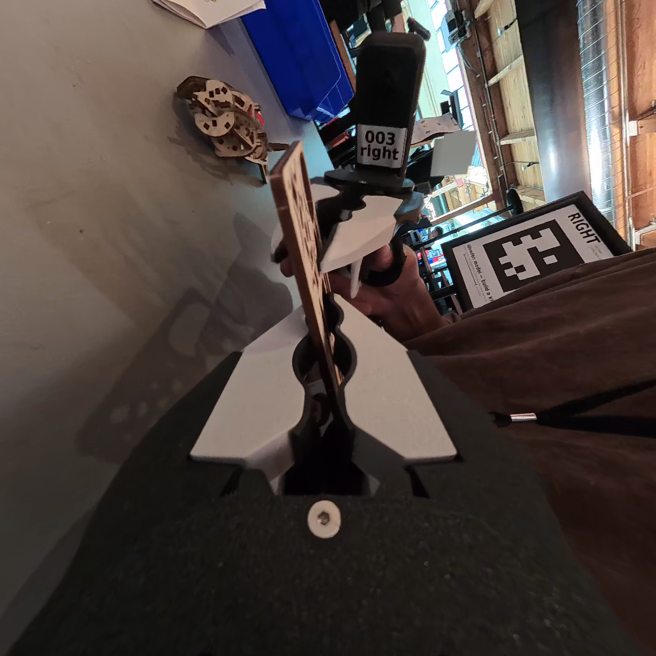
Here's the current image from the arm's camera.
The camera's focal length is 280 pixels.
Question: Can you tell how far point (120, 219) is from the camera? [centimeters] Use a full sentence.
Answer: The range from the camera to point (120, 219) is 13.8cm.

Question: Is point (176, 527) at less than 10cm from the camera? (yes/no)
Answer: Yes

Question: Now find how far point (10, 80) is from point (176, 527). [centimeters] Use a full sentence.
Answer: A straight line from point (176, 527) to point (10, 80) would be 18.5cm long.

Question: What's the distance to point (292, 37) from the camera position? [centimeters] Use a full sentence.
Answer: The distance between the lens and point (292, 37) is 40.4cm.

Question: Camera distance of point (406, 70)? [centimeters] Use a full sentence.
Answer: In this image, the depth of point (406, 70) is roughly 18.1cm.

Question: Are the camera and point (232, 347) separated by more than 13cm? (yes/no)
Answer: Yes

